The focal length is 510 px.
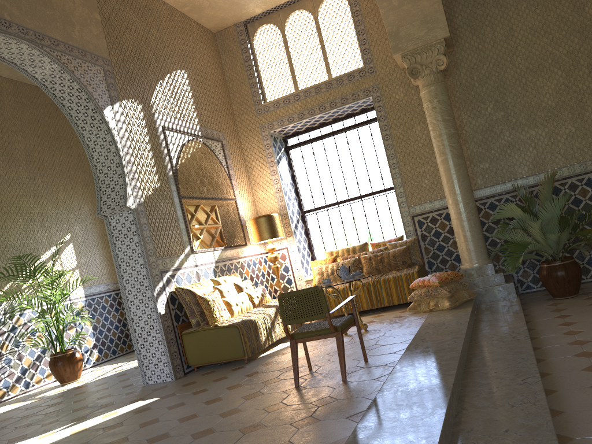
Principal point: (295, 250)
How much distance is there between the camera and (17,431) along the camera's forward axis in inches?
310

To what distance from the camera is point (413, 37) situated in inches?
426

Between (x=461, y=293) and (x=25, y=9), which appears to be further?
(x=461, y=293)

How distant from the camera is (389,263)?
11669 mm

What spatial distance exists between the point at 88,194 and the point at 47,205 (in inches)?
63.6

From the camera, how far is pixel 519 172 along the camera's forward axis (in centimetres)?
1129

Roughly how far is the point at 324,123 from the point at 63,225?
7660 mm

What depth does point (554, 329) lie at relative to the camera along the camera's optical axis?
25.5ft

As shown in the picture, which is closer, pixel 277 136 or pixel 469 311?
pixel 469 311

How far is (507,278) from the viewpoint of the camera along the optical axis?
36.6ft

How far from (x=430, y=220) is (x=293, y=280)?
3.83 metres

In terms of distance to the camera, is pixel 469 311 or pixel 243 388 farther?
pixel 469 311

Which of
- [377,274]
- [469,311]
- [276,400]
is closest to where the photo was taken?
[276,400]

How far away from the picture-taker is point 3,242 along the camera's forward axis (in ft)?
40.3

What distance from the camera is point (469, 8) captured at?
1141 centimetres

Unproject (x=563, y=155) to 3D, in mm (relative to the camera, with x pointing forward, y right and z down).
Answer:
(10953, 5721, -2028)

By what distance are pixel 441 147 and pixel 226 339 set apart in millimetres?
6096

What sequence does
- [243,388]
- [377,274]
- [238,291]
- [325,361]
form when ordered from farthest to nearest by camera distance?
1. [377,274]
2. [238,291]
3. [325,361]
4. [243,388]

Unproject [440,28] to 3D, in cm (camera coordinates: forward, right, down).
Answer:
(1062, 300, -462)

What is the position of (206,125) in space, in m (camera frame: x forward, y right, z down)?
(12.17, -2.12, -2.97)

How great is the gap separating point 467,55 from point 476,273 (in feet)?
16.2

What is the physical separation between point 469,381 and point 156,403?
4411 millimetres

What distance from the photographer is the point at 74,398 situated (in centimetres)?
962
